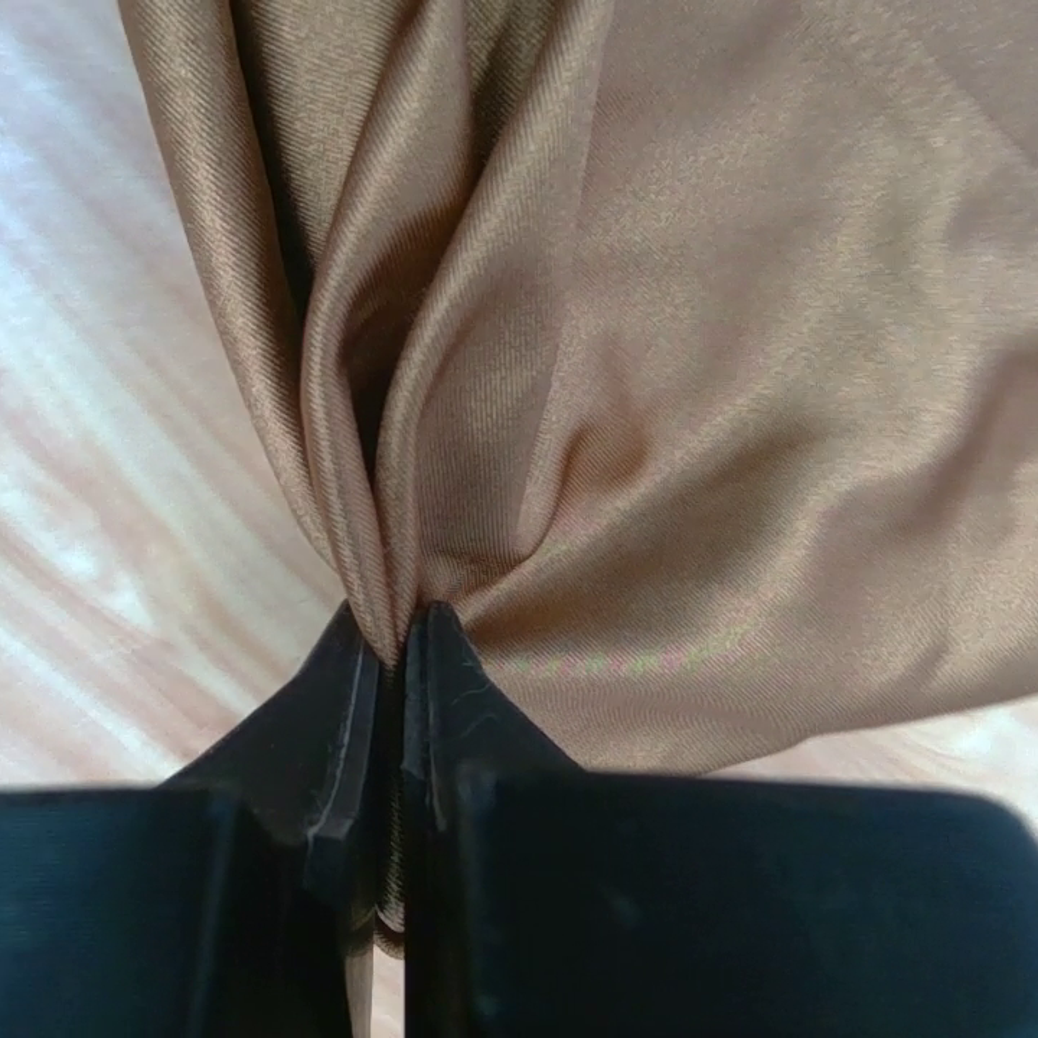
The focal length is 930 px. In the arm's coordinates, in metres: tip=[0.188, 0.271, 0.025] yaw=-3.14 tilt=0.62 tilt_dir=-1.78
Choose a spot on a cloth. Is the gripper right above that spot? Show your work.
Cloth: pixel (769, 312)
Where the gripper would land: (376, 597)
Error right in the picture ≈ 0.067 m
Error up in the picture ≈ 0.047 m
Picture right, in the arm's axes = (cos(yaw), sin(yaw)) = (cos(-3.14), sin(-3.14)) = (-1.000, -0.002)
Picture up, in the arm's axes = (-sin(yaw), cos(yaw)) = (0.002, -1.000)
Move = error right × picture right + error up × picture up = 0.067 × (-1.000, -0.002) + 0.047 × (0.002, -1.000) = (-0.067, -0.047) m
Goal = tip + move = (0.188, 0.271) + (-0.067, -0.047) = (0.121, 0.224) m
Distance to move = √((-0.067)² + (-0.047)²) = 0.082 m
Lined up (within 0.02 m)? 0.082 ≥ 0.02, so no
